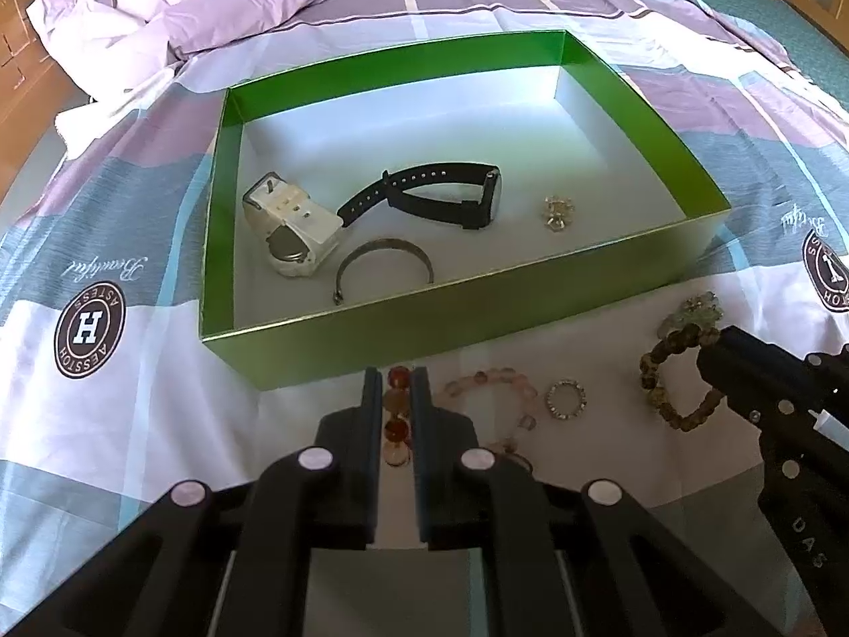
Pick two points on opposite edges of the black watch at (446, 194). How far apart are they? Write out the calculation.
Actual span ~ 9.1 cm
Edge pixels: (357, 193), (499, 196)
Span in the image = sqrt((499 - 357)**2 + (196 - 193)**2) = 142 px
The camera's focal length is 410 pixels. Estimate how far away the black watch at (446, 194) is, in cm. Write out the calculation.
Distance = focal length * actual span / span in the image = 410 * 9.1 / 142 = 26.3 cm
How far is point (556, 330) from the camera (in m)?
0.215
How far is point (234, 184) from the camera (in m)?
0.243
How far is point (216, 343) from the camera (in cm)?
15.8
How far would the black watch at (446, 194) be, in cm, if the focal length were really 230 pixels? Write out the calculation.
Distance = focal length * actual span / span in the image = 230 * 9.1 / 142 = 14.7 cm
